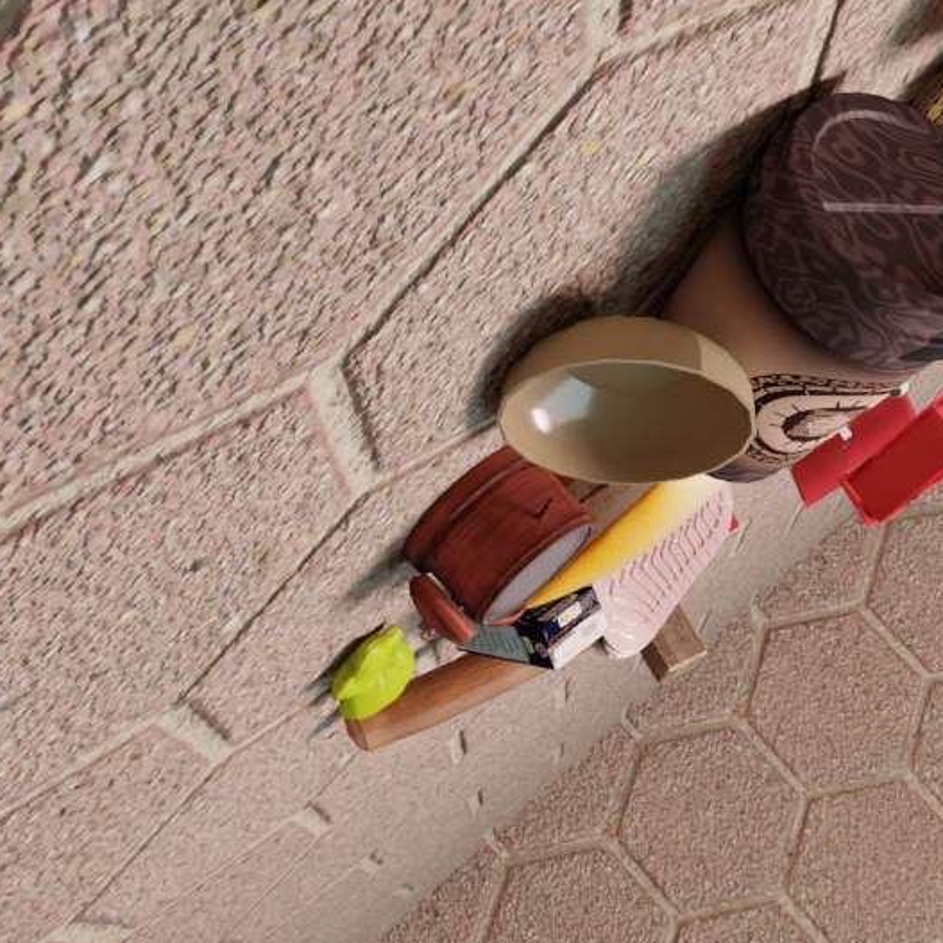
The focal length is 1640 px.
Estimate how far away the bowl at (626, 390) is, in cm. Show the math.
Endpoints: (500, 400), (754, 400)
Actual size: about 15.0 cm
Apparent size = 754 - 500 = 254 px
Depth = focal length * actual size / apparent size = 1640 * 15.0 / 254 = 96.9 cm
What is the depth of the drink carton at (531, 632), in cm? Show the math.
Endpoints: (463, 651), (601, 604)
Actual size: about 11.3 cm
Apparent size = sqrt((601 - 463)^2 + (651 - 604)^2) = 146 px
Depth = focal length * actual size / apparent size = 1640 * 11.3 / 146 = 126.9 cm
